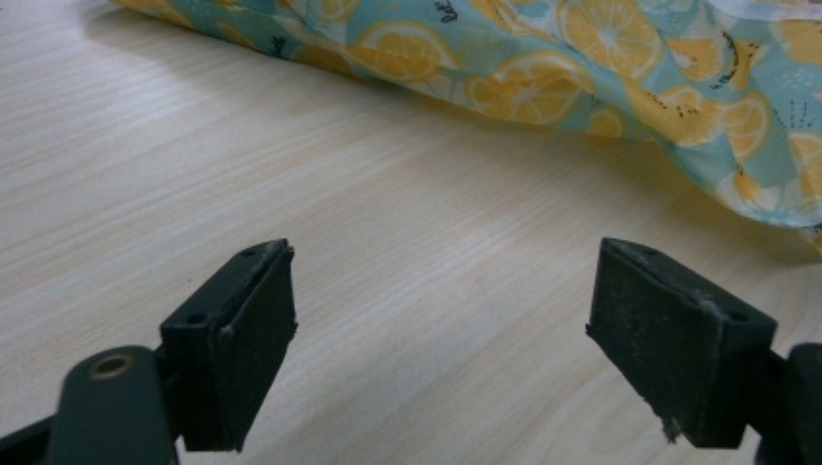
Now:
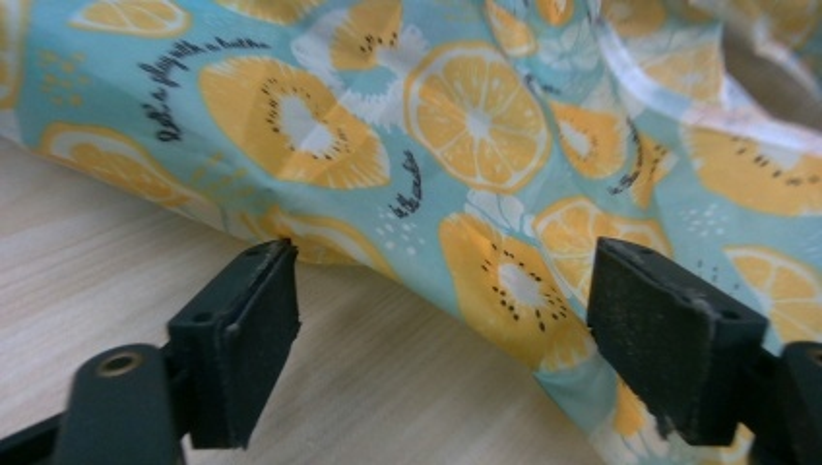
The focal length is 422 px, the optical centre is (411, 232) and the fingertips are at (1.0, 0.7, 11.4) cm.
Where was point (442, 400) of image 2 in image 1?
[595, 208]
